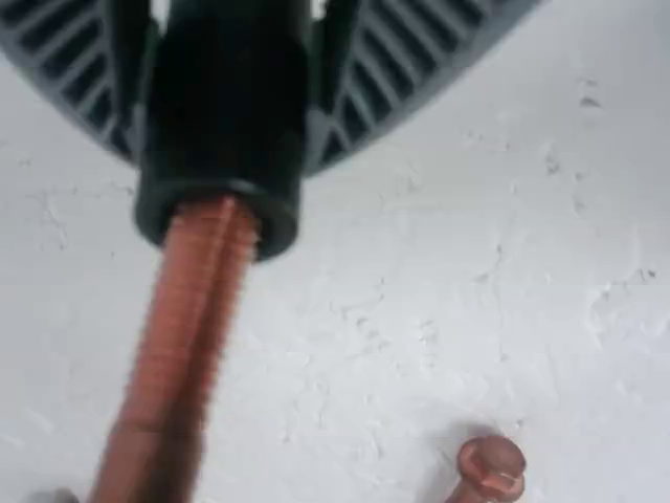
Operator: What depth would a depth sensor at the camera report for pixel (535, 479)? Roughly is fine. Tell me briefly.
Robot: The distance between the lens and pixel (535, 479) is 8in.
